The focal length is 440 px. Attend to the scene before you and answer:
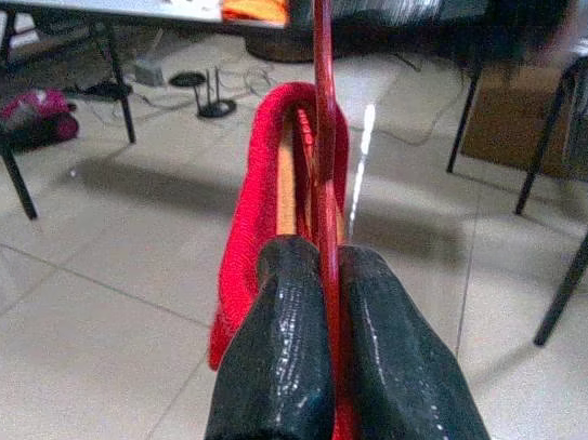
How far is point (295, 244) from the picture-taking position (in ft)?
0.277

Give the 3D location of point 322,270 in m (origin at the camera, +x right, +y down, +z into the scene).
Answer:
(0.005, 0.009, 0.081)

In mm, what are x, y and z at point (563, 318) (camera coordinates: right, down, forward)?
(687, 252, 1125)

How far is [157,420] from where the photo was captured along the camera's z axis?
0.877 metres

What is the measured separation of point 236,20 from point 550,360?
1025 millimetres

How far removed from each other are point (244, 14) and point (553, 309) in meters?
0.903

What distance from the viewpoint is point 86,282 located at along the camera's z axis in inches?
44.29

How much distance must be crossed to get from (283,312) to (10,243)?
139.9cm

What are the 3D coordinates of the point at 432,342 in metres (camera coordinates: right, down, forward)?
(0.020, 0.018, 0.064)

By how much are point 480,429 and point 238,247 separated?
0.079 meters

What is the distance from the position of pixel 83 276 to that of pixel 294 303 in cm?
121.6

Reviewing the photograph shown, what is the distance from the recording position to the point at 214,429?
2.36 inches

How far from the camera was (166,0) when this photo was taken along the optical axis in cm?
93.6

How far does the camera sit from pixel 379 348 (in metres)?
0.063

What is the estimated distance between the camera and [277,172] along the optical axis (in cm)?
14.9

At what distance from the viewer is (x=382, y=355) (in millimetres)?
62

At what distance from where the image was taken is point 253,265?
0.112m
